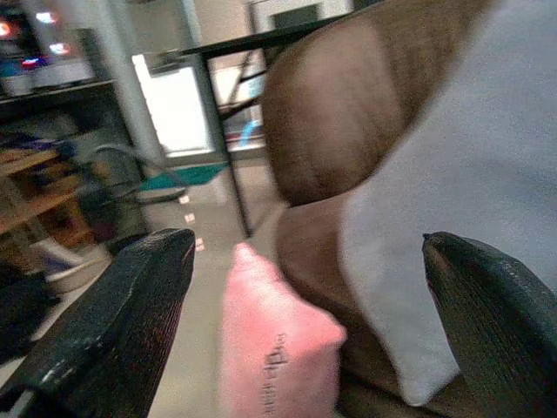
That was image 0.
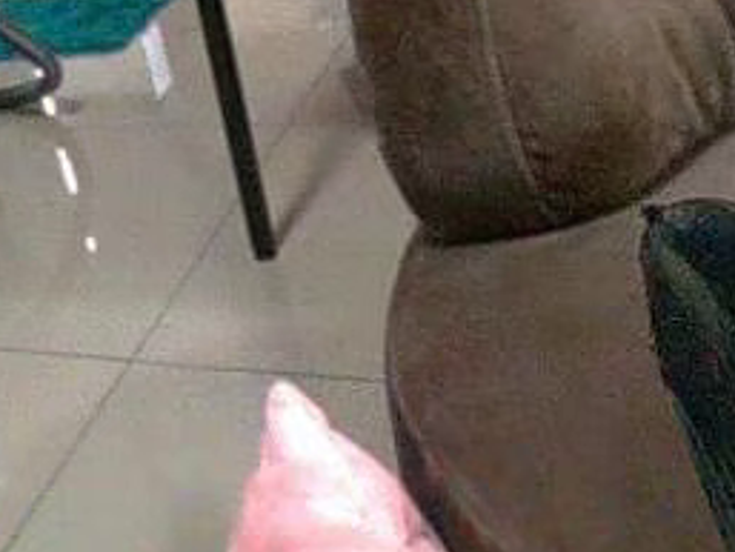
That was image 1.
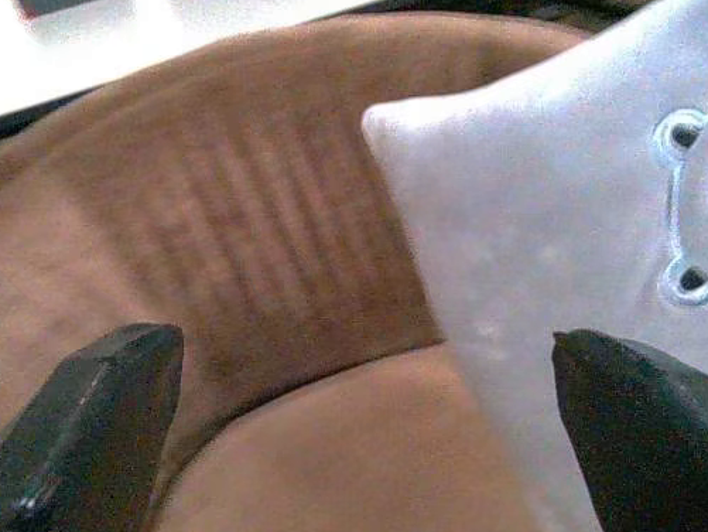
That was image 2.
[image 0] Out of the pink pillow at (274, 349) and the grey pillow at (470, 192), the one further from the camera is the pink pillow.
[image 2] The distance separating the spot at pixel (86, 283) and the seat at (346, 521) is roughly thirty-two centimetres.
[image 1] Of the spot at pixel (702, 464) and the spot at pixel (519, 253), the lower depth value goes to the spot at pixel (702, 464).
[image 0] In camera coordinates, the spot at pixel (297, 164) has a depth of sixty-three centimetres.
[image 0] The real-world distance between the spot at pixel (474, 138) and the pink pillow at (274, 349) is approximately thirty-two centimetres.
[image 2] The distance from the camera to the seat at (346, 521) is fifty-one centimetres.
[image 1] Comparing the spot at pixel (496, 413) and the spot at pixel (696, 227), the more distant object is the spot at pixel (496, 413).
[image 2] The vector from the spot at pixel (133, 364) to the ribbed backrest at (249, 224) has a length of fifty-two centimetres.
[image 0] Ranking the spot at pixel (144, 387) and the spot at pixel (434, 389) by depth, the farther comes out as the spot at pixel (434, 389).
